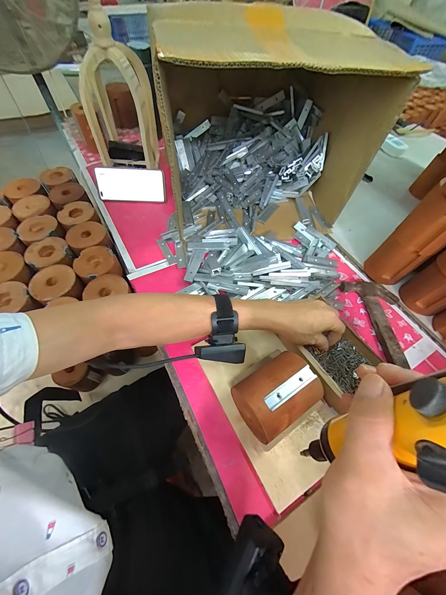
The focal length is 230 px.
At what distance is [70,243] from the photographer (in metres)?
0.458

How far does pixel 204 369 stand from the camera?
1.216 ft

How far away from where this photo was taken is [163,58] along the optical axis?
247mm

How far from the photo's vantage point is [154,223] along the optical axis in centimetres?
54.3

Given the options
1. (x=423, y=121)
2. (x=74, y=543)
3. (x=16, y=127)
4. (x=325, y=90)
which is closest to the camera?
(x=74, y=543)

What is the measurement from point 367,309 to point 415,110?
152.5cm

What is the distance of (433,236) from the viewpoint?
377 millimetres

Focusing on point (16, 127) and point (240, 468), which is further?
point (16, 127)

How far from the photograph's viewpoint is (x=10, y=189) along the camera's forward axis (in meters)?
0.530

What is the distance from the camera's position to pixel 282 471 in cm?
31.4

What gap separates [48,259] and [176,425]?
17.45 inches

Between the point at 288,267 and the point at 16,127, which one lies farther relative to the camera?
the point at 16,127

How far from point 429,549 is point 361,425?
0.055 metres

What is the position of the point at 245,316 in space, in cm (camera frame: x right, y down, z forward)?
(3.0, 2.5, 30.1)

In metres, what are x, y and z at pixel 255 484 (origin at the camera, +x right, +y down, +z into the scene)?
(0.043, 0.249, 0.305)

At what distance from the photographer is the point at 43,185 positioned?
1.793 ft

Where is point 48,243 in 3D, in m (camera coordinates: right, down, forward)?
(-0.360, -0.111, 0.456)

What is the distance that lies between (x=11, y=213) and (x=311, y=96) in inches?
30.11

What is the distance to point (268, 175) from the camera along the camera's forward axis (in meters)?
0.602

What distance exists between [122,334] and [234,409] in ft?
0.661

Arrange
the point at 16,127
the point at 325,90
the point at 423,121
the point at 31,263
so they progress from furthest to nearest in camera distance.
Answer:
the point at 16,127, the point at 423,121, the point at 325,90, the point at 31,263

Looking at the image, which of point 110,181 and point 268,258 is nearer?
point 268,258

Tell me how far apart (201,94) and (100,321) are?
1.986 feet
